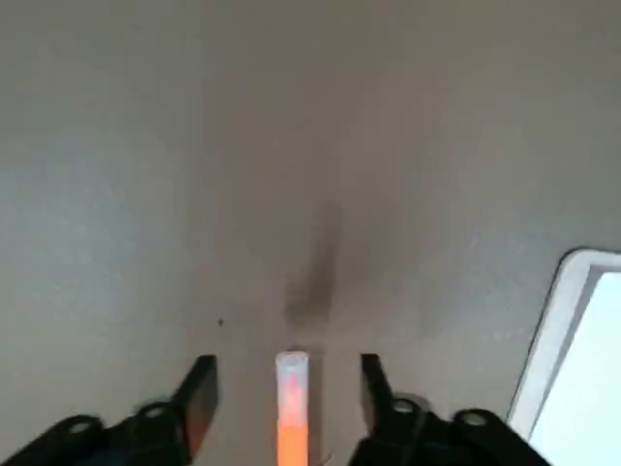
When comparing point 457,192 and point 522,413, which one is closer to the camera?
point 457,192

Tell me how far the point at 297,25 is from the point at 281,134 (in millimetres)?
43

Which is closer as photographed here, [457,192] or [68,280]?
[457,192]

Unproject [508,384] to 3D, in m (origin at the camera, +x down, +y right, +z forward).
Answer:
(0.075, 0.098, 0.185)

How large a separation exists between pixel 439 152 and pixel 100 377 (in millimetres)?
205

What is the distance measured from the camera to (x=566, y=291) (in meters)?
0.169

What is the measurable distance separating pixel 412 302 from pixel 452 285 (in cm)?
2.0

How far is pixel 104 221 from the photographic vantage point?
17.7 cm

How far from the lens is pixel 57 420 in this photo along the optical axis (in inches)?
8.24

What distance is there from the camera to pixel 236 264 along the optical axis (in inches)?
7.01

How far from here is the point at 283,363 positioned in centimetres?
17.9

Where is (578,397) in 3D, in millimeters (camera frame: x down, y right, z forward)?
(79, 130, 181)

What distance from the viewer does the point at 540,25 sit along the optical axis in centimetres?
14.4

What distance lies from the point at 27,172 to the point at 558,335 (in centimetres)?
25.9

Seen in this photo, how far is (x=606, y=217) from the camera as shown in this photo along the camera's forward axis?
0.529ft

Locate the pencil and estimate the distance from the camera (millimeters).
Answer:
(288,412), 185 millimeters

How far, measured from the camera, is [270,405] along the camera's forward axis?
19.7 cm
